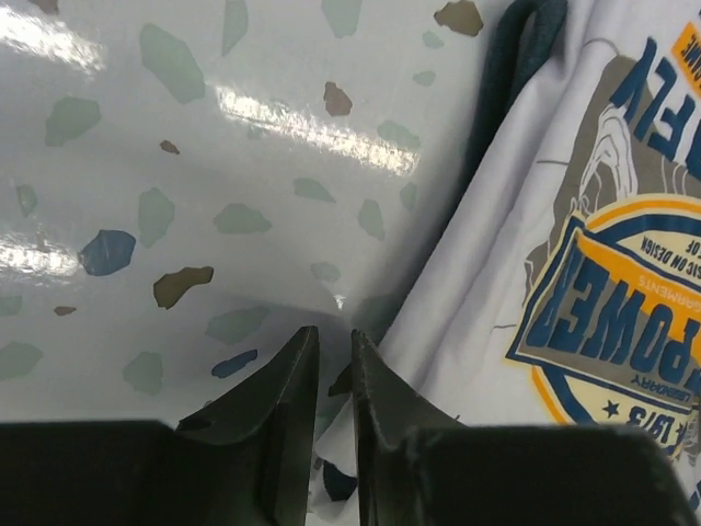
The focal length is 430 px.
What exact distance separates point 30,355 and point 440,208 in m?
0.139

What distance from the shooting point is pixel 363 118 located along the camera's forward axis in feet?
0.456

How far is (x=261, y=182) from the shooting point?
13.2 cm

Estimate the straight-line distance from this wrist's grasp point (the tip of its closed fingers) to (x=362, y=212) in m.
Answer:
0.044

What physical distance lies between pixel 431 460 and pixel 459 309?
118mm

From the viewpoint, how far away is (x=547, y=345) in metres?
0.166

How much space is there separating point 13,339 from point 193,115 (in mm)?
80

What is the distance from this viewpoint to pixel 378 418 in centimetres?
7.4

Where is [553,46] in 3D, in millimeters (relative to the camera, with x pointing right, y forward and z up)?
(64, 138, 72)

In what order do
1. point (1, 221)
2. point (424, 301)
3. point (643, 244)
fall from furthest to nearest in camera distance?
point (643, 244), point (424, 301), point (1, 221)

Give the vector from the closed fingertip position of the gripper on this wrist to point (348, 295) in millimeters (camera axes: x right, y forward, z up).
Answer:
(5, 8, 14)

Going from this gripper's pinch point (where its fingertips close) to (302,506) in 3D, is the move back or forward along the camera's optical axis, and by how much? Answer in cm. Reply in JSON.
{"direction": "back", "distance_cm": 4.5}

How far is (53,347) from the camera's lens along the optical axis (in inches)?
4.82

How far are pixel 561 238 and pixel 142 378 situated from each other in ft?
0.489

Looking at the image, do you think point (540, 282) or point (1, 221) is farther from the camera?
point (540, 282)

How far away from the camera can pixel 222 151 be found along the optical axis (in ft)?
0.411

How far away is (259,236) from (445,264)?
6.1cm

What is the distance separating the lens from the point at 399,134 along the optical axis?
145mm

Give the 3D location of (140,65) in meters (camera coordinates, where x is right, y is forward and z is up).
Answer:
(-0.057, 0.111, 0.053)

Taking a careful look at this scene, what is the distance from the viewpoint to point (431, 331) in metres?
0.142

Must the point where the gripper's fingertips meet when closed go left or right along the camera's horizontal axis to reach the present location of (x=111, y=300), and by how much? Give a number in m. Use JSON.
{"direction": "left", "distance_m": 0.065}

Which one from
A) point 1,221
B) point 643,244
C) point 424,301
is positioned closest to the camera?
point 1,221

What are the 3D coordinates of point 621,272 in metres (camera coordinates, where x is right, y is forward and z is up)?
(0.106, 0.170, -0.002)

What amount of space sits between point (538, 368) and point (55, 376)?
0.166m

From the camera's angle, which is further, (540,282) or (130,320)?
(540,282)

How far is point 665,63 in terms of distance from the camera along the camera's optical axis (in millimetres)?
155

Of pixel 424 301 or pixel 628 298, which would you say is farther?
pixel 628 298
